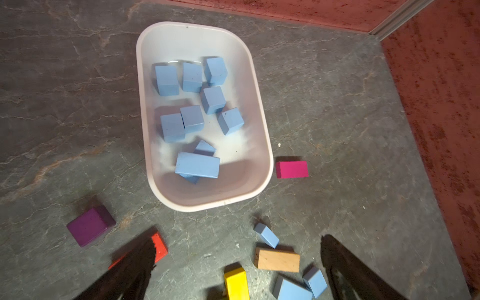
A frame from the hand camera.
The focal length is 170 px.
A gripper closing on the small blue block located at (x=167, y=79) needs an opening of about 30 millimetres.
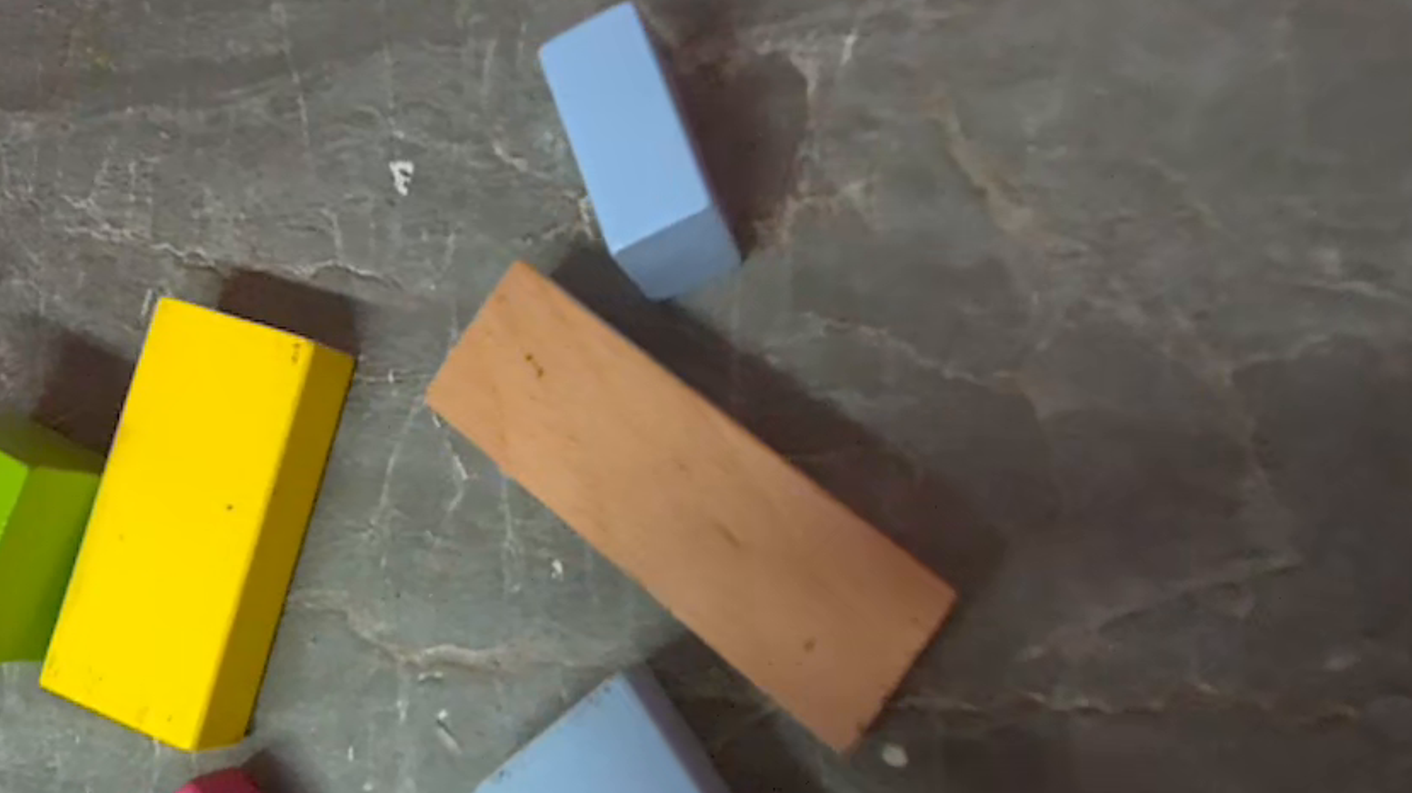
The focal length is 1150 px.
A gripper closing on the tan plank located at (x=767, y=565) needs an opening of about 24 millimetres.
